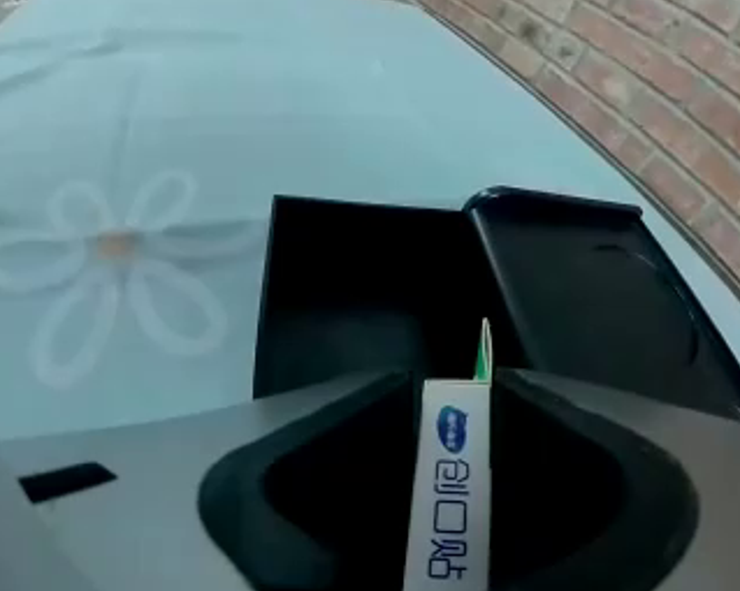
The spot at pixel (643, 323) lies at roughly 14.4 cm from the camera.
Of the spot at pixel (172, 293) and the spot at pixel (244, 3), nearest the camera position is the spot at pixel (172, 293).
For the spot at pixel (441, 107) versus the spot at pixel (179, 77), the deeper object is the spot at pixel (441, 107).
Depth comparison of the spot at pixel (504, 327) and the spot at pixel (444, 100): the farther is the spot at pixel (444, 100).
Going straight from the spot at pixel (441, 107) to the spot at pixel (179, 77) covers 27.9 cm.
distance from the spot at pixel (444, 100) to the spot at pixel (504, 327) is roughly 34.0 cm
